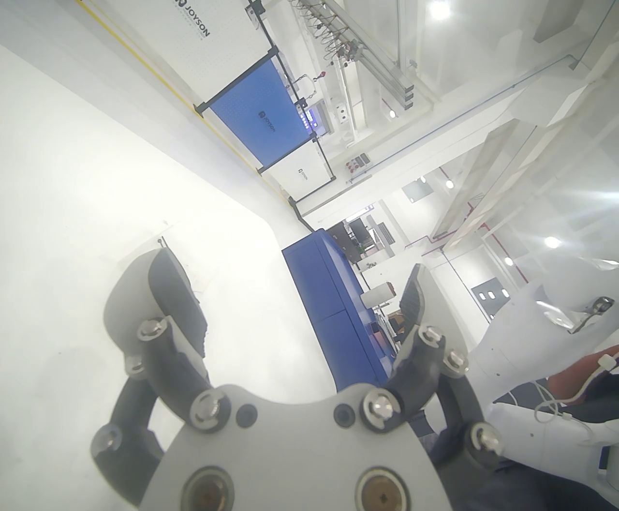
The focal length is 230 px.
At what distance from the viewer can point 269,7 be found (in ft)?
12.632

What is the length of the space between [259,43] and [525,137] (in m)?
5.080

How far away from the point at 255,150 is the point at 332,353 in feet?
11.705

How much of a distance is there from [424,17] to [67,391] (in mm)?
5921

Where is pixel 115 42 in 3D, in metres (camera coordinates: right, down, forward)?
(-1.571, -1.810, 1.768)

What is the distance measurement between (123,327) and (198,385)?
0.037m

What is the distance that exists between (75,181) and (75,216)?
0.168 ft

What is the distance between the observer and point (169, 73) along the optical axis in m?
2.388

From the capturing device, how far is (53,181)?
0.766 ft

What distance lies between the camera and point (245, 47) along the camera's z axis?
240.7 cm

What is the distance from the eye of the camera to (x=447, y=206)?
6.177 m

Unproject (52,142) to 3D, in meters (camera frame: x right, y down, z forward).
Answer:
(-0.293, -0.134, 0.249)

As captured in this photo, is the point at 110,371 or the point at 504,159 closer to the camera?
the point at 110,371

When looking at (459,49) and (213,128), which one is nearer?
(213,128)

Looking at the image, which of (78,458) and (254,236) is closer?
(78,458)

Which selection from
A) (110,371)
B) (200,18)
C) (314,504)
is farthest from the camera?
(200,18)

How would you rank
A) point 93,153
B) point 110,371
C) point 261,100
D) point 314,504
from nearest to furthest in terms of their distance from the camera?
point 314,504 < point 110,371 < point 93,153 < point 261,100

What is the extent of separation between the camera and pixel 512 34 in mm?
3322

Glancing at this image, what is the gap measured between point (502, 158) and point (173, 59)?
6344 mm

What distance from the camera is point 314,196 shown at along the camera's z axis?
5.001 m

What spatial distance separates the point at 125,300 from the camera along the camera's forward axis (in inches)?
3.30

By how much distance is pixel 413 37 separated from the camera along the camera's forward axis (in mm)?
3926

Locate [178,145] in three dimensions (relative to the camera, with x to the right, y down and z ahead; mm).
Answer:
(-1060, -956, 1967)
